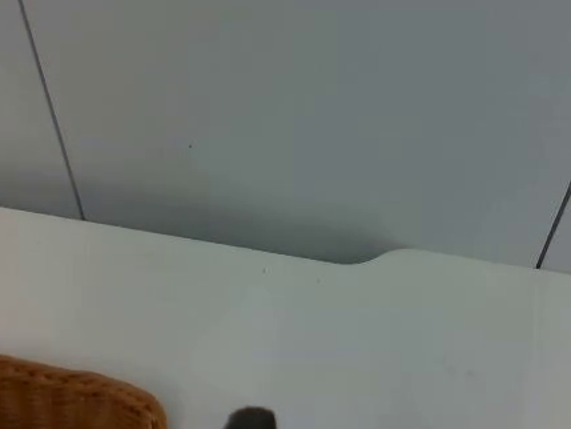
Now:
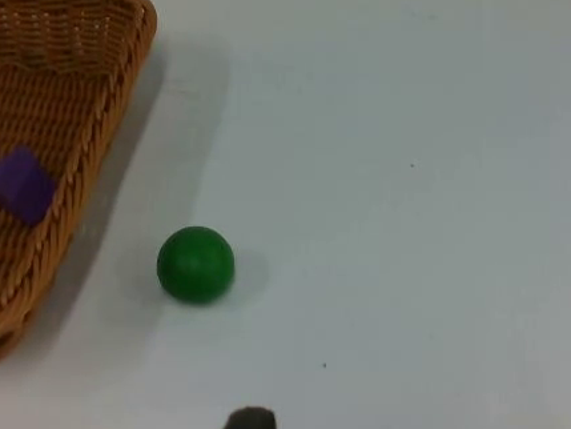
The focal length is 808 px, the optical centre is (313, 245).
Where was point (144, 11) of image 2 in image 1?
[156, 418]
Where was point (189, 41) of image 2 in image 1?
[207, 400]
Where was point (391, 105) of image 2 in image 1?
out of view
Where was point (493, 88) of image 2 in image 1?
out of view
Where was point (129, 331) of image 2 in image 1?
out of view
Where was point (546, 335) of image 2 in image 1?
out of view
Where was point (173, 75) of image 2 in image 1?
out of view
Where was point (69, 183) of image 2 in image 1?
out of view
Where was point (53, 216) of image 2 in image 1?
out of view
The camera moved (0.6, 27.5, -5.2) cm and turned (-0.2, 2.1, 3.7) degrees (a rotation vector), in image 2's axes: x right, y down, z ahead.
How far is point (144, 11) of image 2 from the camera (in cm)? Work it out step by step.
In image 1: (156, 418)
Lens distortion: small
With the camera's turn undone = (156, 418) rotated by (0.2, -2.1, -3.7) degrees = (137, 427)
Shift in y = 427 - 11 = 416 px
Pixels from centre = 427 - 245 = 182 px
Depth = (focal length × move down - pixels from centre × move ahead) / shift = (808 × 27.5 - 182 × (-5.2)) / 416 = (22220 - (-946.4)) / 416 = 23166.4 / 416 = 55.7 cm
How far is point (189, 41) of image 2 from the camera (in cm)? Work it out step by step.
In image 1: (207, 400)
Lens distortion: small
With the camera's turn undone = (207, 400) rotated by (0.2, -2.1, -3.7) degrees = (187, 405)
Shift in y = 405 - 41 = 364 px
Pixels from centre = 405 - 245 = 160 px
Depth = (focal length × move down - pixels from centre × move ahead) / shift = (808 × 27.5 - 160 × (-5.2)) / 364 = (22220 - (-832)) / 364 = 23052 / 364 = 63.3 cm
